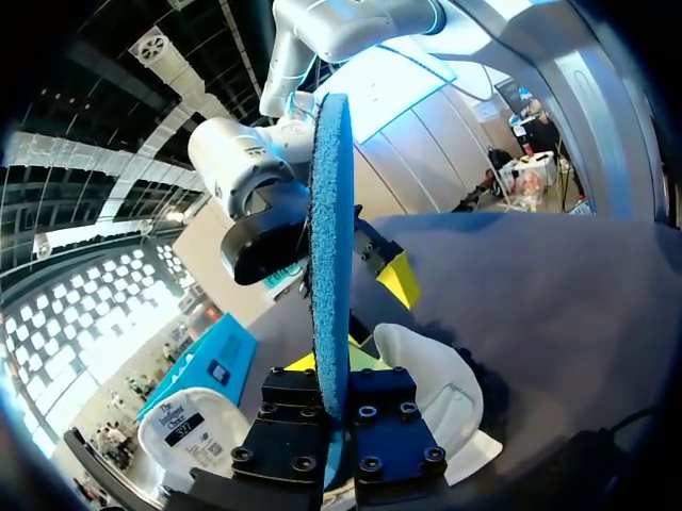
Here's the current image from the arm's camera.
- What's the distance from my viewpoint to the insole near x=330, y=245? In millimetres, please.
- It's about 53 mm away.
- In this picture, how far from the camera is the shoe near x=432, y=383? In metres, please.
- I'd estimate 0.078 m.
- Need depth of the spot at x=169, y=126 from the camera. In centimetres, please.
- Roughly 312.0 cm.
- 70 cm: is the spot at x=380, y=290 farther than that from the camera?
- no
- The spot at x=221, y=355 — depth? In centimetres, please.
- 46.4 cm or so.
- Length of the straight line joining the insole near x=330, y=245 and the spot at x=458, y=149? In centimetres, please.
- That's roughly 266.3 cm.
